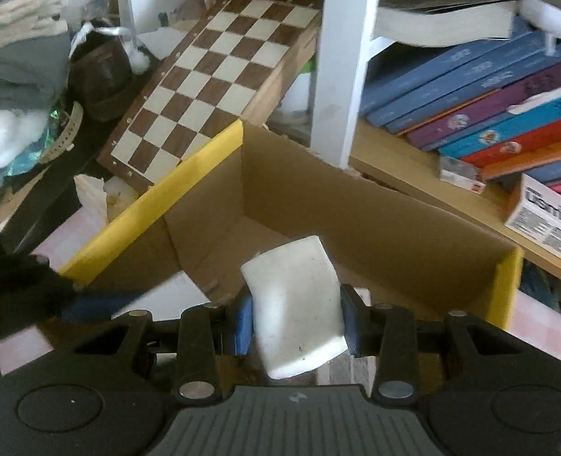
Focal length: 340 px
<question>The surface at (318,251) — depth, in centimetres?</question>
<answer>14.5 centimetres.</answer>
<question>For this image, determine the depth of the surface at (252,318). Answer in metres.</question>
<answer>0.128 metres.</answer>
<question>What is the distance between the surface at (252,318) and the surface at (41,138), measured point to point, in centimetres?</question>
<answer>37.6 centimetres.</answer>
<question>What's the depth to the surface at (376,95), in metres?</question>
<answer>0.360 metres.</answer>
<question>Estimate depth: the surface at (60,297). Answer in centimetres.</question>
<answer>13.9 centimetres.</answer>
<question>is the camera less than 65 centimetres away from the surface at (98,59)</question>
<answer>Yes.</answer>
